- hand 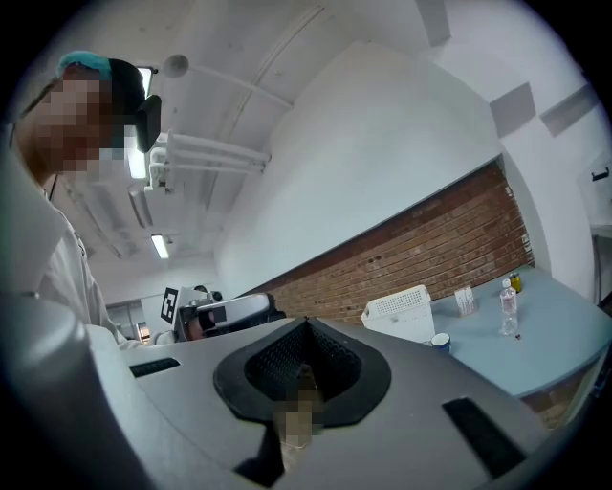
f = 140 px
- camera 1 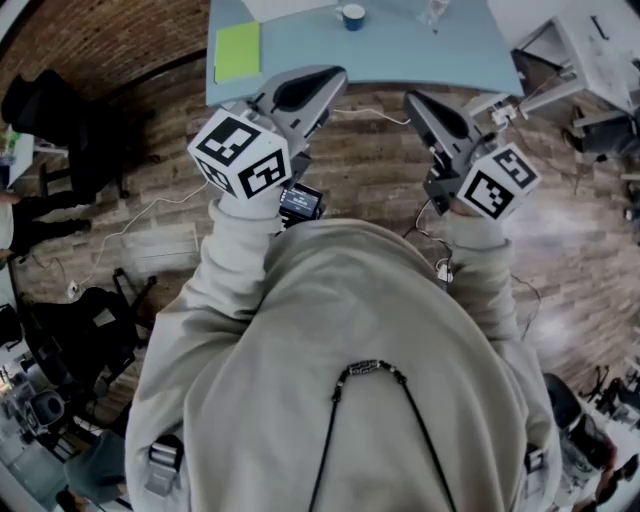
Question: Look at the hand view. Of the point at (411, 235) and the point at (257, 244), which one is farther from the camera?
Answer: point at (257, 244)

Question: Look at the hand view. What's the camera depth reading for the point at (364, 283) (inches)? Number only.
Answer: 44.9

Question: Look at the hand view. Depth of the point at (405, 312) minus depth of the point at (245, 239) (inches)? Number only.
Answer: -68.3

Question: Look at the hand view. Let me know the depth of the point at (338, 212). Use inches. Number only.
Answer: 43.1

